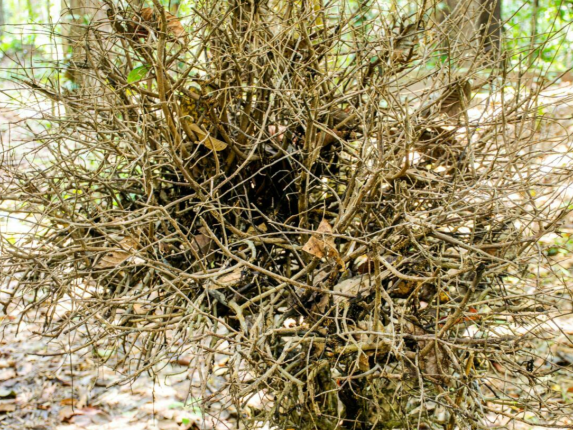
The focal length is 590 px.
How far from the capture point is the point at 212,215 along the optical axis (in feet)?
7.25

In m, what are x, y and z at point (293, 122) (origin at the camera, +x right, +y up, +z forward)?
(0.03, 0.38, 2.42)

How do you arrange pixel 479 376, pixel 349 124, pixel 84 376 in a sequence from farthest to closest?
pixel 84 376 > pixel 349 124 > pixel 479 376

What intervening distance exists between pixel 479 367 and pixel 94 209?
1776mm

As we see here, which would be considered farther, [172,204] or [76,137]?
[76,137]

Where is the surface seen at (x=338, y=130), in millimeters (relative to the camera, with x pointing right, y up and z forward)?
(219, 353, 2455)

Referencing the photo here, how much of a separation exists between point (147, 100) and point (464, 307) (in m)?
1.45

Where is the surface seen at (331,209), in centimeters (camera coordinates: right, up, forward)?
(20, 2, 259)

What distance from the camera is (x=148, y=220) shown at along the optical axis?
2157 millimetres

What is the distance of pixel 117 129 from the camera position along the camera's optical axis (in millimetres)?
2514

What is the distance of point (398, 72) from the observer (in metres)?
2.52

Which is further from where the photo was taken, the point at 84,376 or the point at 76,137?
the point at 84,376

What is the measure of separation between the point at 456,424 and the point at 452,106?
137 cm

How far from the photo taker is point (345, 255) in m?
2.14

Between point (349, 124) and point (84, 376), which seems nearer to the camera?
point (349, 124)

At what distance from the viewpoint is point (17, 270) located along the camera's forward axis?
93.1 inches

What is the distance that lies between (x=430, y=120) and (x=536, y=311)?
2.92ft

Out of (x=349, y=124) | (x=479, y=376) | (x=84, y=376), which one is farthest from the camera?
(x=84, y=376)

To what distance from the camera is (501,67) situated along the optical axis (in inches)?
110

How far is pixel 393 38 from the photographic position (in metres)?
2.37

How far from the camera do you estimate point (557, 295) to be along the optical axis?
2335 millimetres

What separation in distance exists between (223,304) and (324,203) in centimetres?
57

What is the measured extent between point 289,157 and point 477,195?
2.39ft
